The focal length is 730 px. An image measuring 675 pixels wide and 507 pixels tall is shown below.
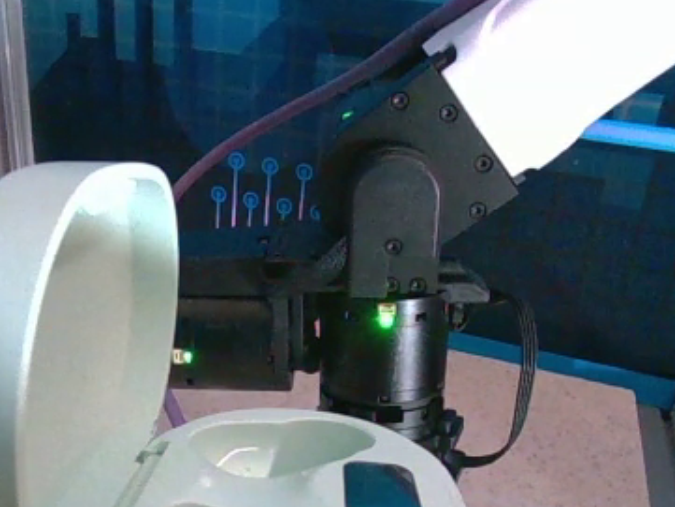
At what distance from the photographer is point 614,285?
67.8cm

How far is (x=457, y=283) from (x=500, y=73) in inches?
3.45

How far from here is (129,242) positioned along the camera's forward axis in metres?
0.096

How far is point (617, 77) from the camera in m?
0.261

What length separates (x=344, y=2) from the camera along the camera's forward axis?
0.666 m

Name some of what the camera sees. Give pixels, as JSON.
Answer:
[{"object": "lid", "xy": [45, 371]}]

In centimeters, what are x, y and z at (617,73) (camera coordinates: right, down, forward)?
(9.5, -6.0, 26.0)

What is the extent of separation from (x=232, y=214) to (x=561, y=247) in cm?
32.7

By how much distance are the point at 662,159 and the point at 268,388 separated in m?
0.462

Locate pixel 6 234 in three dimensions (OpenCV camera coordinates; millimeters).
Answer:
(-26, -1, 55)

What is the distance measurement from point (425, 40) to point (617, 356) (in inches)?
19.76

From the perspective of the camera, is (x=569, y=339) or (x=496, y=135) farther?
(x=569, y=339)

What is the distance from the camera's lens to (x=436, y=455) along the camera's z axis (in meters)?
0.321

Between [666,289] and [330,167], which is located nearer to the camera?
[330,167]

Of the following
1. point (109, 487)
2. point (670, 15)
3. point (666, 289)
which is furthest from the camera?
point (666, 289)

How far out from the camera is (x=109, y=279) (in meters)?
0.093

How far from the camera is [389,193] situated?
25.5 cm

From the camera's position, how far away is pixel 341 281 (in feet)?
0.943
